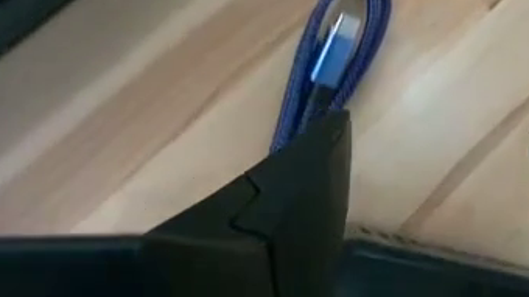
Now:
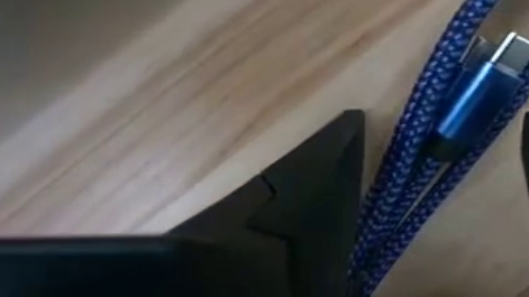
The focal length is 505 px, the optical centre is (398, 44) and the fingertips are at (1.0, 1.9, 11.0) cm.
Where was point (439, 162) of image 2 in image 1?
[318, 102]
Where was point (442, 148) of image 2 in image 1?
[316, 90]
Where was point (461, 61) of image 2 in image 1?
[318, 37]
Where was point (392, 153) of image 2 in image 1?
[286, 101]
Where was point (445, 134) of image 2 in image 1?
[316, 81]
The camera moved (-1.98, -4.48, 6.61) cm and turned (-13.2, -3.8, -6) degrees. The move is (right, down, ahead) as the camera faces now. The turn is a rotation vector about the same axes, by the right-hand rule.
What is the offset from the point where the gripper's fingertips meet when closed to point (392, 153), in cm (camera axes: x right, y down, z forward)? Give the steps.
Same point in image 1: (286, 101)
Lens distortion: small
Without the rotation = (286, 101) rotated by (13.2, 3.8, 6) degrees = (321, -26)
Parallax in y = -26 - 153 = -179 px
Pixels from centre = -26 - 44 = -70 px
Depth = (focal length * move down - pixels from centre * move ahead) / parallax = (505 * (-4.48) - (-70) * 6.61) / (-179) = (-2262.4 - (-462.7)) / (-179) = -1799.7 / (-179) = 10.1 cm
Right of the camera = (x - centre x) * depth / focal length = (392 - 398) * 10.1 / 505 = -0.1 cm
Down from the camera = (y - centre y) * depth / focal length = (153 - 44) * 10.1 / 505 = 2.2 cm
From the fingertips = (right, down, depth) - fingertips = (-0.1, 2.2, 10.1) - (1.0, 1.9, 11.0) = (-1.1, 0.3, -0.9) cm
Between the fingers? yes
